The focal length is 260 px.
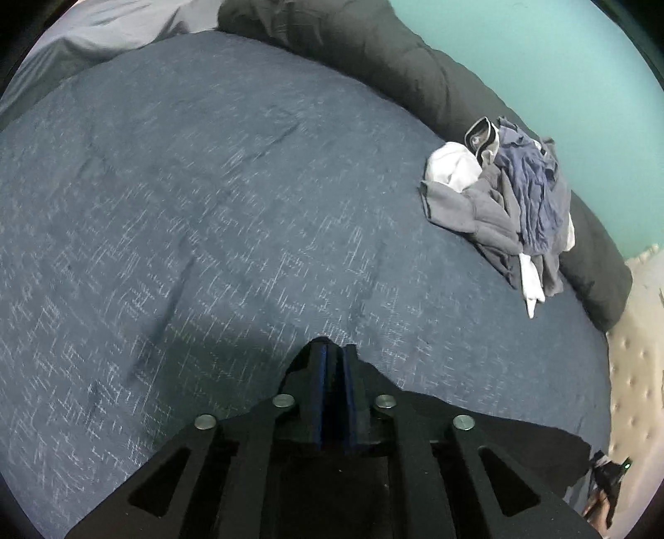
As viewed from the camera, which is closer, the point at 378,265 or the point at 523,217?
the point at 378,265

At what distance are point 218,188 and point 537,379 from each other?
1.664ft

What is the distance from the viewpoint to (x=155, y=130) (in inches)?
7.19

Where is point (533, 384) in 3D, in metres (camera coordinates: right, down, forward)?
(0.316, 0.160, 0.288)

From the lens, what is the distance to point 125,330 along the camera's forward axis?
4.53 inches

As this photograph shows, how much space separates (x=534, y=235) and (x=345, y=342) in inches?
19.84

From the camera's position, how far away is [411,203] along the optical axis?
1.007 feet

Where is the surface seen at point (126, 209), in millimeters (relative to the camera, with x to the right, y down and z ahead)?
(-158, -56, 143)

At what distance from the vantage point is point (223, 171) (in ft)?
0.65

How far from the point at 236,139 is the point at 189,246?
0.14 metres

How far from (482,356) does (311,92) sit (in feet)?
1.48

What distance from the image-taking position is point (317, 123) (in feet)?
0.97

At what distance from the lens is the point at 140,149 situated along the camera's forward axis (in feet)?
0.55

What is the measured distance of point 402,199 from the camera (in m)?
0.30

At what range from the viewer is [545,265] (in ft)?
1.44

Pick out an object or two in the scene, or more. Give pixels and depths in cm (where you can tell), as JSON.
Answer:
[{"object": "blue bedspread", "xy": [208, 207], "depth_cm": 17.7}, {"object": "puffy charcoal duvet roll", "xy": [374, 54]}]

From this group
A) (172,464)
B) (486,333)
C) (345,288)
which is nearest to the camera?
(172,464)

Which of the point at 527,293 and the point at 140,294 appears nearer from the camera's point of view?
the point at 140,294
